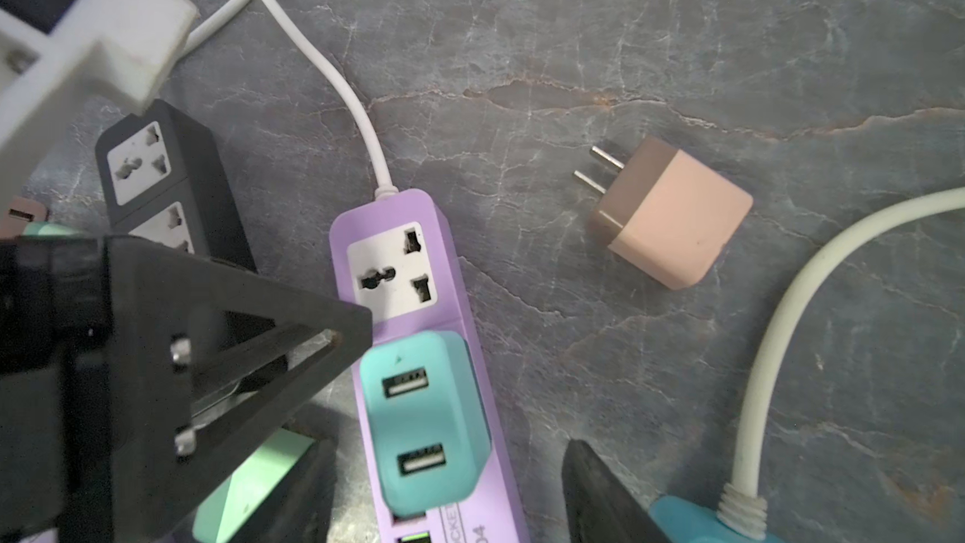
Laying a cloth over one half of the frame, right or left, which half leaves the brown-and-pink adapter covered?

right

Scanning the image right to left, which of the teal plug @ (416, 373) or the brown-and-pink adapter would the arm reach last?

the teal plug

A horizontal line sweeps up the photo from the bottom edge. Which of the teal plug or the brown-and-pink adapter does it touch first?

the teal plug

